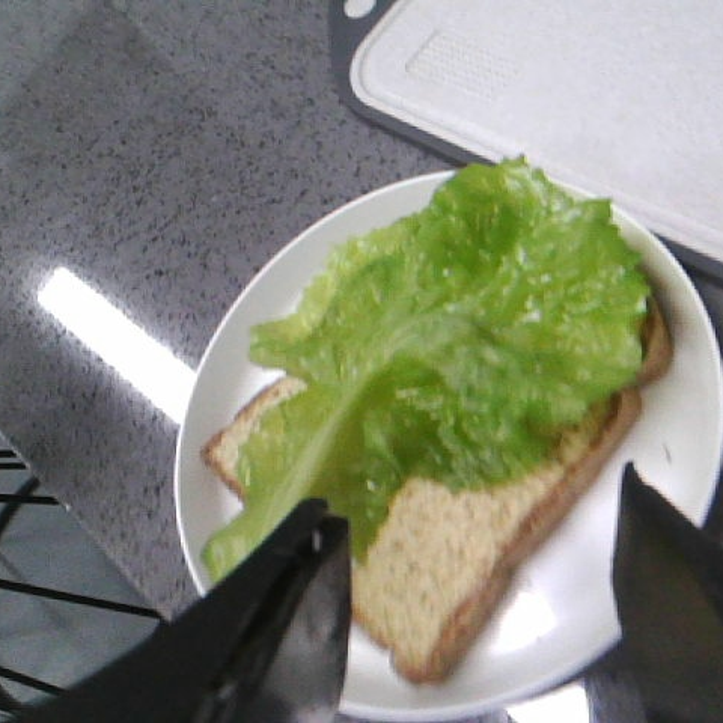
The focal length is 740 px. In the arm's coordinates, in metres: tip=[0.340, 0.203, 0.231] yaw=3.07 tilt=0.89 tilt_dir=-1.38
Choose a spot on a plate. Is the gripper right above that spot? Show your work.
Plate: pixel (555, 621)
Where the gripper would land: (596, 625)
Error right in the picture: about -0.012 m
Error up in the picture: about 0.003 m
Picture right, in the arm's axes = (cos(yaw), sin(yaw)) = (cos(3.07), sin(3.07)) = (-0.997, 0.072)
Picture up, in the arm's axes = (-sin(yaw), cos(yaw)) = (-0.072, -0.997)
Move = error right * picture right + error up * picture up = -0.012 * (-0.997, 0.072) + 0.003 * (-0.072, -0.997) = (0.012, -0.004) m
Goal = tip + move = (0.340, 0.203) + (0.012, -0.004) = (0.352, 0.199) m
Length of the move = sqrt(0.012^2 + (-0.004)^2) = 0.013 m
Lined up (within 0.02 m)? 0.013 < 0.02, so yes
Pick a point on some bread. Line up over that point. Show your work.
Bread: pixel (445, 553)
Where the gripper would land: (596, 625)
Error right in the picture: about -0.041 m
Error up in the picture: about 0.021 m
Picture right, in the arm's axes = (cos(yaw), sin(yaw)) = (cos(3.07), sin(3.07)) = (-0.997, 0.072)
Picture up, in the arm's axes = (-sin(yaw), cos(yaw)) = (-0.072, -0.997)
Move = error right * picture right + error up * picture up = -0.041 * (-0.997, 0.072) + 0.021 * (-0.072, -0.997) = (0.039, -0.024) m
Goal = tip + move = (0.340, 0.203) + (0.039, -0.024) = (0.379, 0.179) m
Length of the move = sqrt(0.039^2 + (-0.024)^2) = 0.046 m
Lined up before moving (within 0.02 m)? 0.046 >= 0.02, so no
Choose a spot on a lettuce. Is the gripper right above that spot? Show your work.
Lettuce: pixel (461, 332)
Where the gripper would land: (596, 625)
Error right in the picture: about -0.025 m
Error up in the picture: about 0.076 m
Picture right, in the arm's axes = (cos(yaw), sin(yaw)) = (cos(3.07), sin(3.07)) = (-0.997, 0.072)
Picture up, in the arm's axes = (-sin(yaw), cos(yaw)) = (-0.072, -0.997)
Move = error right * picture right + error up * picture up = -0.025 * (-0.997, 0.072) + 0.076 * (-0.072, -0.997) = (0.019, -0.078) m
Goal = tip + move = (0.340, 0.203) + (0.019, -0.078) = (0.359, 0.125) m
Length of the move = sqrt(0.019^2 + (-0.078)^2) = 0.080 m
Lined up (within 0.02 m)? 0.080 >= 0.02, so no
